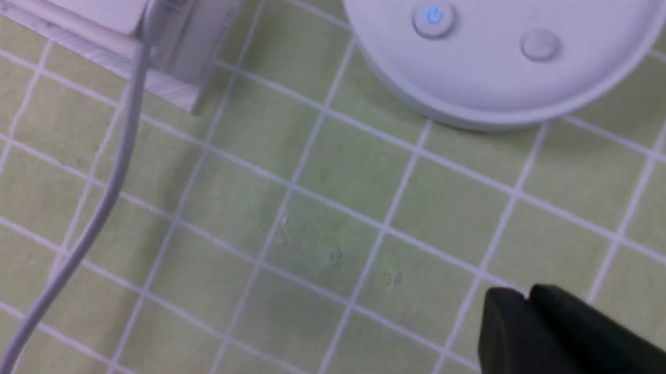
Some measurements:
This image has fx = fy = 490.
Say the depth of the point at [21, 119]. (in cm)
The camera is 25.2 cm from the point at [21, 119].
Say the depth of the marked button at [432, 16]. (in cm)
The camera is 19.7 cm from the marked button at [432, 16].
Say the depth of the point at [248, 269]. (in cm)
The camera is 23.7 cm from the point at [248, 269].
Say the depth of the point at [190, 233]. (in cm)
The camera is 24.1 cm from the point at [190, 233].
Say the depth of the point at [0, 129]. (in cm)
The camera is 25.3 cm from the point at [0, 129].
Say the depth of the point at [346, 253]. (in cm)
The camera is 23.1 cm from the point at [346, 253].
